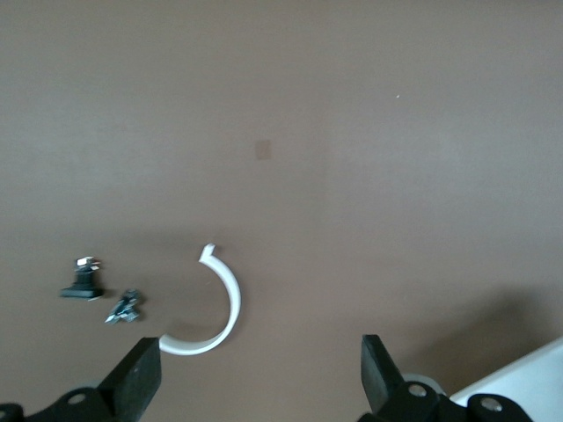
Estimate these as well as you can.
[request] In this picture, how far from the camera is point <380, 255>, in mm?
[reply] 518 mm
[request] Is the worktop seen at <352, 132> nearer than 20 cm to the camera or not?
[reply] no
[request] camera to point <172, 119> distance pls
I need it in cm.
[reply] 51.2 cm
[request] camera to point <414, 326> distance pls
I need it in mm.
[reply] 526 mm
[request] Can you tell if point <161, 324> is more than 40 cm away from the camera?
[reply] yes
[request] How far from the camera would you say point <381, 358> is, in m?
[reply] 0.125 m
